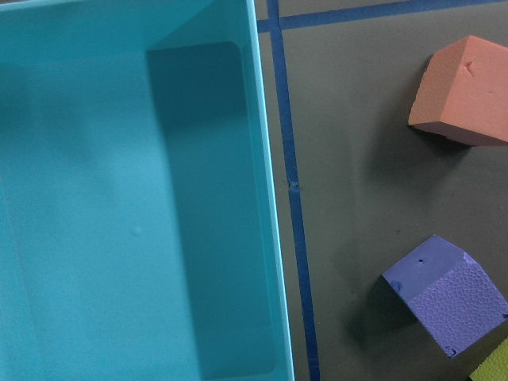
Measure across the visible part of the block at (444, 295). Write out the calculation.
Actual span ≈ 6.2 cm
Endpoints: (417, 318), (481, 266)
Apparent span = √((481 - 417)² + (318 - 266)²) = 82 px
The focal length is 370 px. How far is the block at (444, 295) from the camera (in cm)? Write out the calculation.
Distance = focal length × actual span / apparent span = 370 × 6.2 / 82 = 28.0 cm
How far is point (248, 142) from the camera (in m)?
0.315
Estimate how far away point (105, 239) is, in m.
0.327
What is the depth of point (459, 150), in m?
0.318
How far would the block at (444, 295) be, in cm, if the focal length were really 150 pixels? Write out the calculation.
Distance = focal length × actual span / apparent span = 150 × 6.2 / 82 = 11.3 cm
